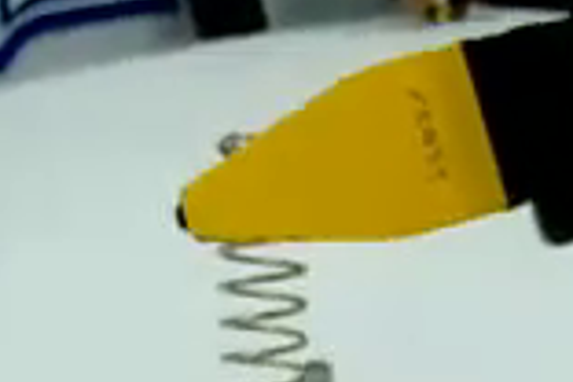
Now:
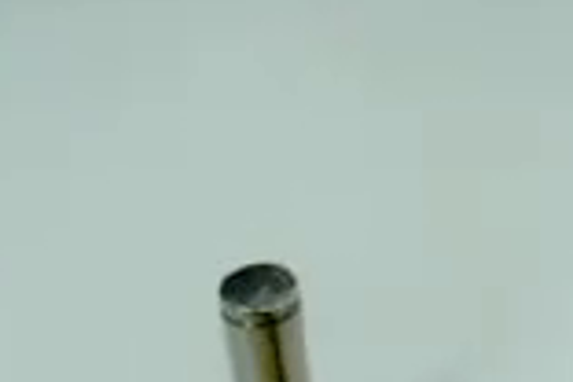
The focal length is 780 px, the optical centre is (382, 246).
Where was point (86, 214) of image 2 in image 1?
[201, 332]
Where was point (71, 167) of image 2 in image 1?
[188, 300]
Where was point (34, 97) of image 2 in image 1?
[153, 247]
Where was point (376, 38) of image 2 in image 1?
hidden
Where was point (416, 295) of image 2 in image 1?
out of view
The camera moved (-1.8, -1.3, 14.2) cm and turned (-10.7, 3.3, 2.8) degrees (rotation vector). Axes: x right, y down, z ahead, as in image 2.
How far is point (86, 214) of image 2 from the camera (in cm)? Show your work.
In image 1: (201, 332)
Lens distortion: too large to triangulate
Depth by eye ≈ 23.8 cm
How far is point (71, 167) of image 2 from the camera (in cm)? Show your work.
In image 1: (188, 300)
Lens distortion: too large to triangulate
Depth by eye ≈ 26.6 cm
